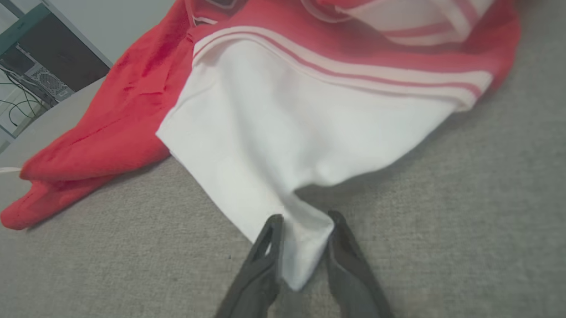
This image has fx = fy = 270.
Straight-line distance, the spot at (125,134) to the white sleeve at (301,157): 12.6 cm.
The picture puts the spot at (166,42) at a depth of 25.6 cm.
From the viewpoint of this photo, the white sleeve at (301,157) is 9.9 cm away.
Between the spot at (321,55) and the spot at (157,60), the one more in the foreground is the spot at (321,55).
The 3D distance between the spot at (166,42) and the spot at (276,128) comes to 20.0 cm.
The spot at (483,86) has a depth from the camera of 8.5 cm.
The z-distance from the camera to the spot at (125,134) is 17.2 cm.
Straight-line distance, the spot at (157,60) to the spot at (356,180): 23.5 cm.
